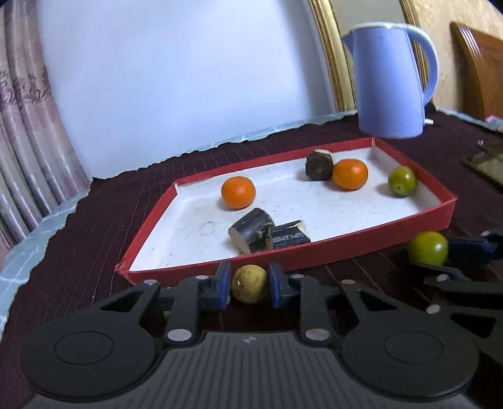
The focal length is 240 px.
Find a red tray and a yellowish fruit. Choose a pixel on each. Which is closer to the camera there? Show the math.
Red tray: at (345, 248), depth ≈ 17.2 cm
Yellowish fruit: at (249, 283), depth ≈ 13.6 cm
Compare the depths: 13.6 < 17.2
Answer: yellowish fruit
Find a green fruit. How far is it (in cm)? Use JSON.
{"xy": [402, 181], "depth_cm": 21.5}
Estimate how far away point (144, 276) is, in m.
0.188
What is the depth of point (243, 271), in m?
0.141
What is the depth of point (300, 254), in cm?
17.3
